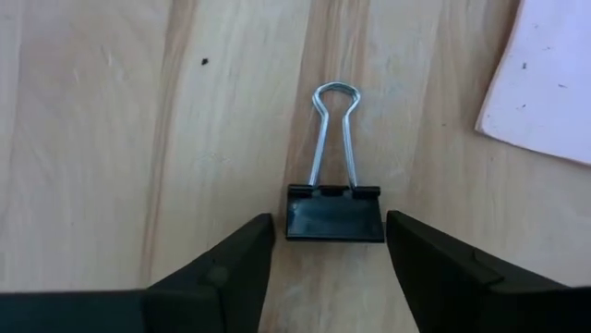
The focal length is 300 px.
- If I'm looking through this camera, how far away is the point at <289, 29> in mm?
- 96 mm
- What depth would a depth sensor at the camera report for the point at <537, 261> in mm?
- 106 mm
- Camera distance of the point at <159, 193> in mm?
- 98 mm
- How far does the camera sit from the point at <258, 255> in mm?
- 84 mm
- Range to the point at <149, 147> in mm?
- 97 mm
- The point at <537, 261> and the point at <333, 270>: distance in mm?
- 74 mm
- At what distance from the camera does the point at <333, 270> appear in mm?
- 103 mm
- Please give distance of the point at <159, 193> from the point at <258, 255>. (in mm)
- 41 mm
